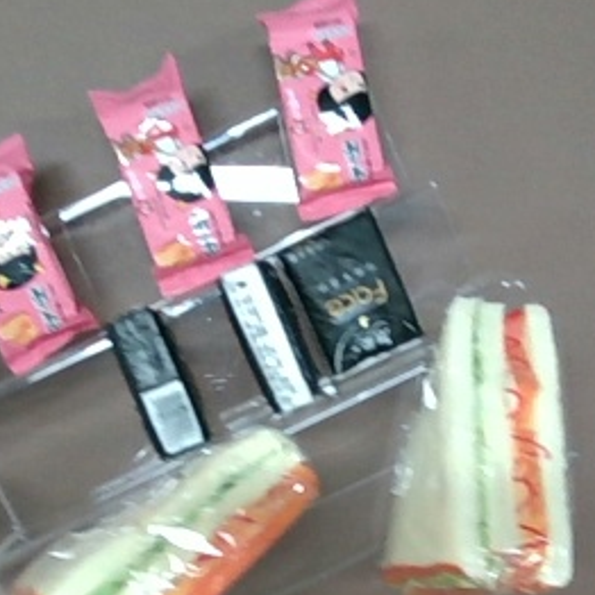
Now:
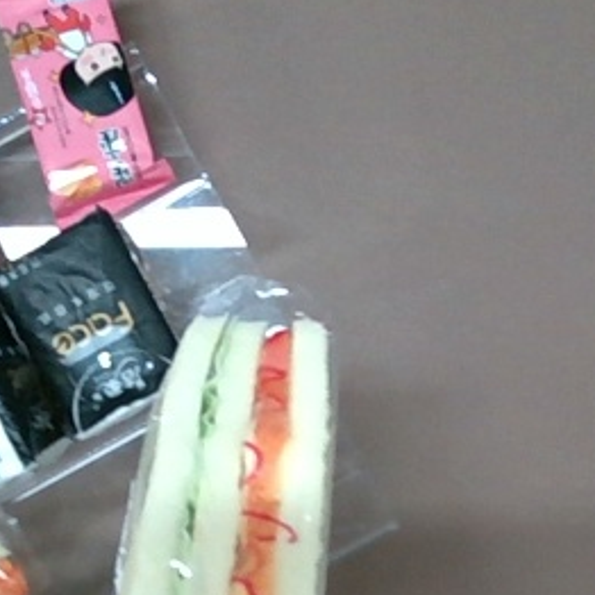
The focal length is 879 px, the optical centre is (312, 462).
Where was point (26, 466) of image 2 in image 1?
[313, 398]
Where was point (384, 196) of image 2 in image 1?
[539, 198]
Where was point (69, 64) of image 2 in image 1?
[325, 87]
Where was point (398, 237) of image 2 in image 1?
[547, 232]
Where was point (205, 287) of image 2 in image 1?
hidden
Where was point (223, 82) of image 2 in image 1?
[418, 98]
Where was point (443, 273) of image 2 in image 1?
[580, 263]
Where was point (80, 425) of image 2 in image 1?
[340, 369]
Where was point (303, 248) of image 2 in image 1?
[471, 236]
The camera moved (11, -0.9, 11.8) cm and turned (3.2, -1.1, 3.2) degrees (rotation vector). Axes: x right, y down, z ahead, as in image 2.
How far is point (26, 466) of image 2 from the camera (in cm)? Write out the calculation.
In image 1: (313, 398)
Lens distortion: small
Corrected for the turn = (313, 398) rotated by (-3.2, 1.1, -3.2) degrees = (328, 447)
Shift in x = 328 - 26 = 302 px
Pixels from centre = 328 - 312 = 16 px
Depth = (focal length * move right - pixels from centre * move ahead) / shift = (879 * 11 - 16 * 11.8) / 302 = (9669 - 188.8) / 302 = 9480.2 / 302 = 31.4 cm
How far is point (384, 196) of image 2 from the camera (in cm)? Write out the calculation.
In image 1: (539, 198)
Lens distortion: small
Corrected for the turn = (539, 198) rotated by (-3.2, 1.1, -3.2) degrees = (540, 237)
Shift in x = 540 - 384 = 156 px
Pixels from centre = 540 - 312 = 228 px
Depth = (focal length * move right - pixels from centre * move ahead) / shift = (879 * 11 - 228 * 11.8) / 156 = (9669 - 2690.4) / 156 = 6978.6 / 156 = 44.7 cm
